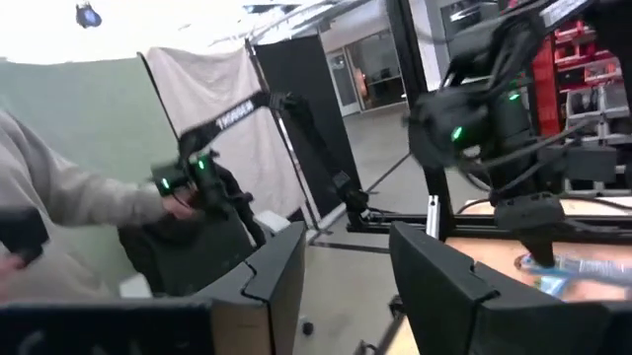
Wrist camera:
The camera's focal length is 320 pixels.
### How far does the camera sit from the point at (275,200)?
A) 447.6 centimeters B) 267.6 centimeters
B)

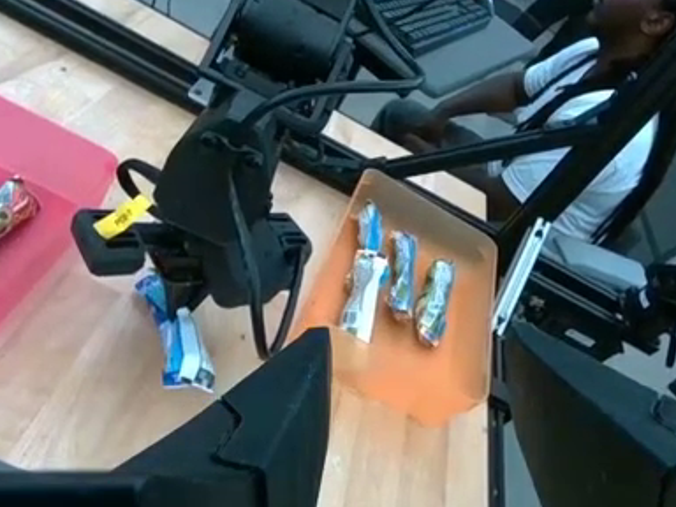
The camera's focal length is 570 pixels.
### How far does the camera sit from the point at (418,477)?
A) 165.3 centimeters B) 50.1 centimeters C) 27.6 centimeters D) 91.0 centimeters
B)

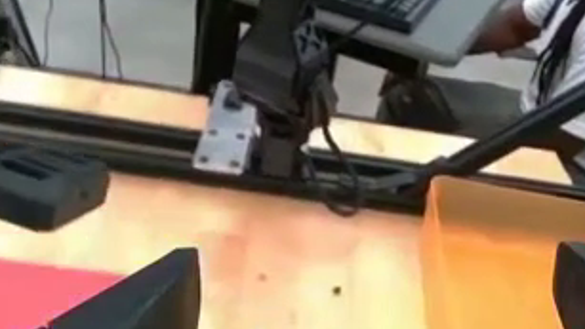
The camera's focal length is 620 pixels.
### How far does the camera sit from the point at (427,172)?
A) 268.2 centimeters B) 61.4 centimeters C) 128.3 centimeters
B)

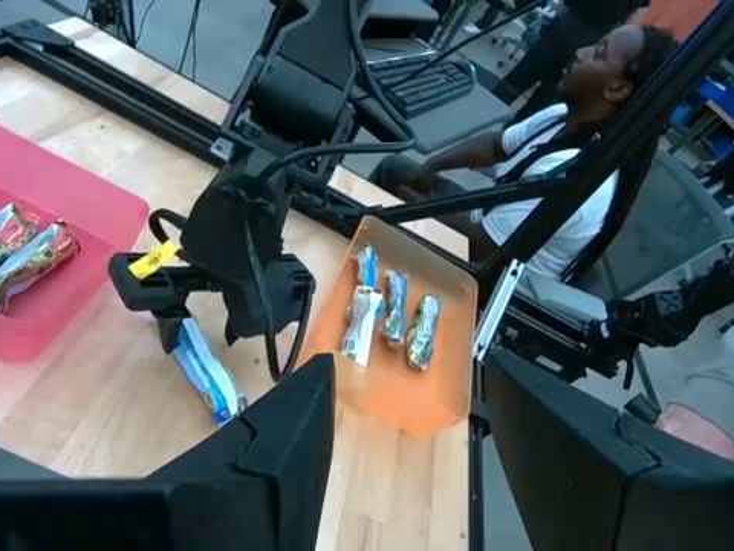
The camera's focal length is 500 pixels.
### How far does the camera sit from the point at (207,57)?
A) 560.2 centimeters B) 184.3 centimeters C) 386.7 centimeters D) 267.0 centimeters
D)

